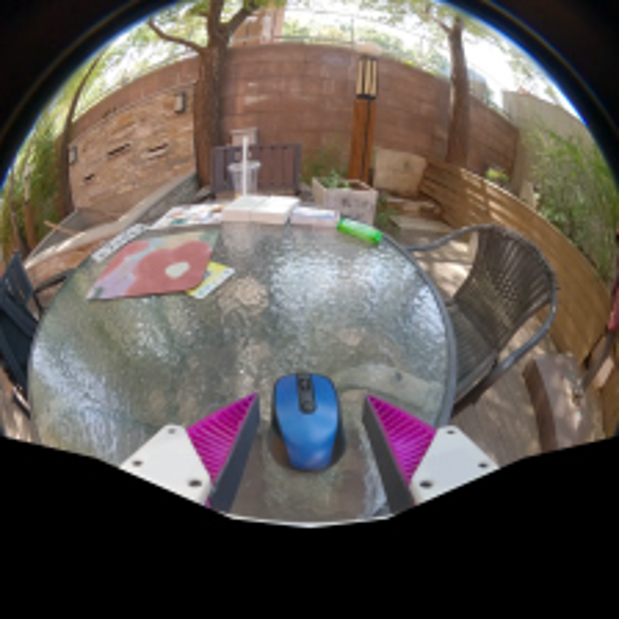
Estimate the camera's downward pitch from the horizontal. 43 degrees
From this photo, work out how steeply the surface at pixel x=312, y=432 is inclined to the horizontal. 2 degrees
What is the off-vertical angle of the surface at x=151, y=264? 90 degrees
